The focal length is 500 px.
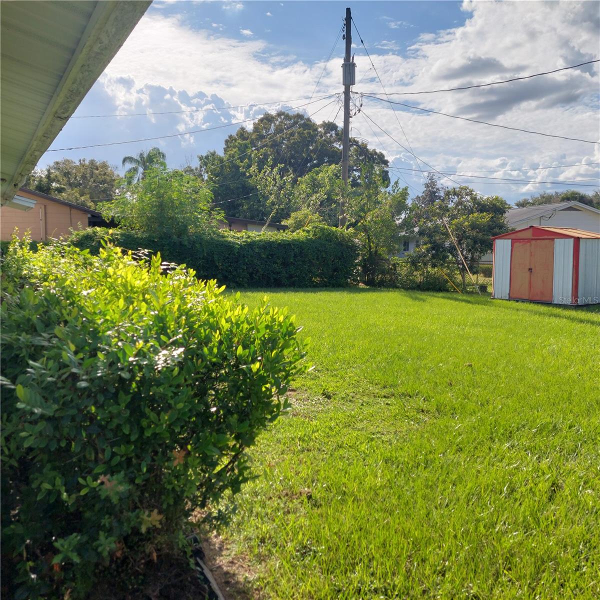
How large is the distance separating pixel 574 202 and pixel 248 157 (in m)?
24.2

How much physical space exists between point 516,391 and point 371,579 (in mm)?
3629

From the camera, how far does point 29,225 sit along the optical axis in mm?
23062

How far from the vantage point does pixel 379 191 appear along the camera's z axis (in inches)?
804

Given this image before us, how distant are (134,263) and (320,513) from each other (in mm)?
2160

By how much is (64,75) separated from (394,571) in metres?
3.16

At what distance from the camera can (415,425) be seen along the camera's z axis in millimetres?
4531

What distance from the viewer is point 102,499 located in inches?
74.2

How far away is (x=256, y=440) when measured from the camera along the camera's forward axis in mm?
3619

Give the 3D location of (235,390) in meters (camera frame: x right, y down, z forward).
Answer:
(-0.30, 0.41, 2.28)

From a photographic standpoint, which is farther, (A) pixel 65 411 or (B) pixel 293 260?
(B) pixel 293 260

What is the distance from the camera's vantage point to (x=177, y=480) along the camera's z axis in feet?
6.86

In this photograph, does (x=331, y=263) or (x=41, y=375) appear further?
(x=331, y=263)

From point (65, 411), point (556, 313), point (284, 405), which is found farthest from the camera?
point (556, 313)

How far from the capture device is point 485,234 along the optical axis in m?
20.3

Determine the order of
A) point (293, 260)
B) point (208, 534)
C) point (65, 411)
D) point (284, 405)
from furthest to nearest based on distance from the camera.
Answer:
1. point (293, 260)
2. point (208, 534)
3. point (284, 405)
4. point (65, 411)

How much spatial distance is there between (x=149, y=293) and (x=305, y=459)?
1879 mm

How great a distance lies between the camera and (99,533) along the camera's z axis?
192cm

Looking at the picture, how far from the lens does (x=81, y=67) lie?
2.46 m

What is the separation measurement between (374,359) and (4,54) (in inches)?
212

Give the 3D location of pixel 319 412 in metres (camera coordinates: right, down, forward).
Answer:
(0.20, 1.11, 4.93)

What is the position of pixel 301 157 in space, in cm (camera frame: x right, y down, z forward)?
(12, -1320, 4612)

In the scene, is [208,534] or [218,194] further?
[218,194]
